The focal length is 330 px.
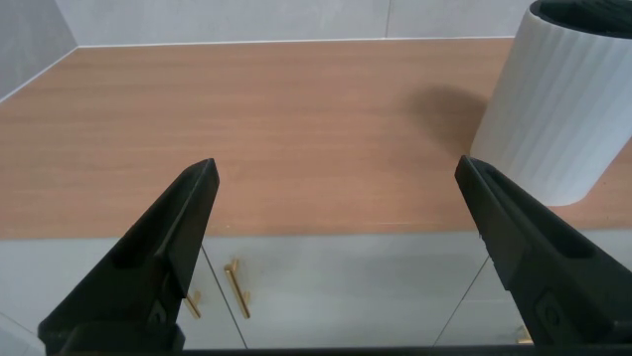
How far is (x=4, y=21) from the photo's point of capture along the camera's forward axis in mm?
622

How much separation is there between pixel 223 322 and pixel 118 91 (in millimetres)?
482

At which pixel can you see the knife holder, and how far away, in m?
[554, 108], 0.301 m

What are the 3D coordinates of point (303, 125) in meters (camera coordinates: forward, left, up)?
(0.515, 0.020, 0.083)

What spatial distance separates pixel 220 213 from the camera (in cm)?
38.7

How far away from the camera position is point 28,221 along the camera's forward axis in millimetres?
388

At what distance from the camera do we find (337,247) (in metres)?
0.387

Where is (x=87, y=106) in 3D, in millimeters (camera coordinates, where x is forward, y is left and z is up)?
(577, 414, 129)

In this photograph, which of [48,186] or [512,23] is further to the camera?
[512,23]

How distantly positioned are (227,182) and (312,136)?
0.488ft

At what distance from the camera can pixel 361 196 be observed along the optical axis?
40.2cm

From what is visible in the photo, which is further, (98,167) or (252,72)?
(252,72)

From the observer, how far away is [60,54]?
0.748m

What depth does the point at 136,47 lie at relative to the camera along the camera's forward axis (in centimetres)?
77.5

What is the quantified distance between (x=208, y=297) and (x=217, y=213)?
0.633 ft

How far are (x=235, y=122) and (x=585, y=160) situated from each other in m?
0.460

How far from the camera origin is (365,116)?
530 millimetres

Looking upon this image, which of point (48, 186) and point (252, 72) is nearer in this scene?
point (48, 186)
